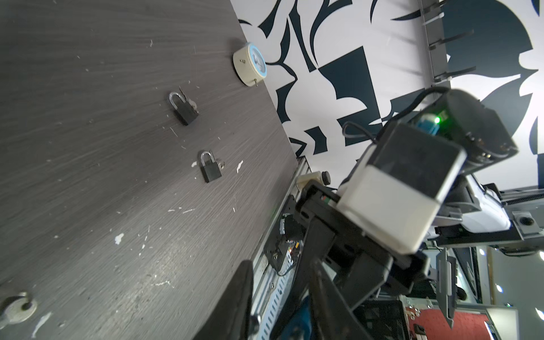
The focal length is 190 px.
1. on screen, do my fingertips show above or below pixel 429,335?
above
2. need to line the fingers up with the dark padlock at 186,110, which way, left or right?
left
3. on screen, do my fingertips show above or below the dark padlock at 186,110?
below
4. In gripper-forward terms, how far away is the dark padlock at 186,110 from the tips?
10.4 inches
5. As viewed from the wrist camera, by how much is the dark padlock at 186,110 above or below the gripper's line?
up by 0.7 inches
